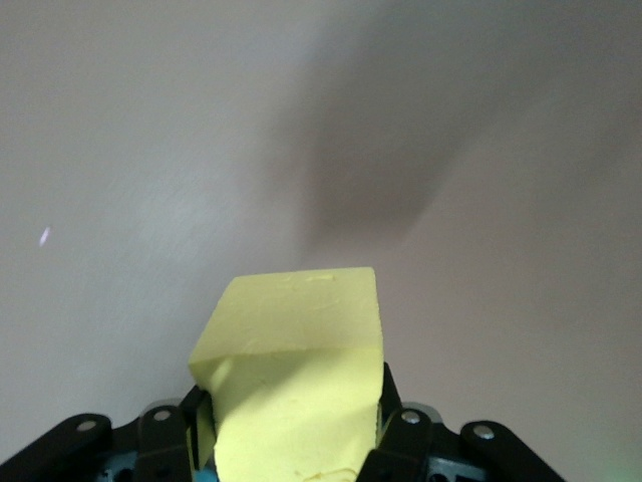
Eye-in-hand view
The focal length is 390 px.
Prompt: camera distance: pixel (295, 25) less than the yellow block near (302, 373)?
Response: No

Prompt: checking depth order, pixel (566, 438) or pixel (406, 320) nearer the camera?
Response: Pixel (406, 320)

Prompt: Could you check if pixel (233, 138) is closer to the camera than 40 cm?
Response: Yes

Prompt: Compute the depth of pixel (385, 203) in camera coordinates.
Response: 26.5 cm

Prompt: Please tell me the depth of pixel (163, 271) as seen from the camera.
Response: 27.3 cm

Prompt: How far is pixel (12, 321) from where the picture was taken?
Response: 28.0 cm

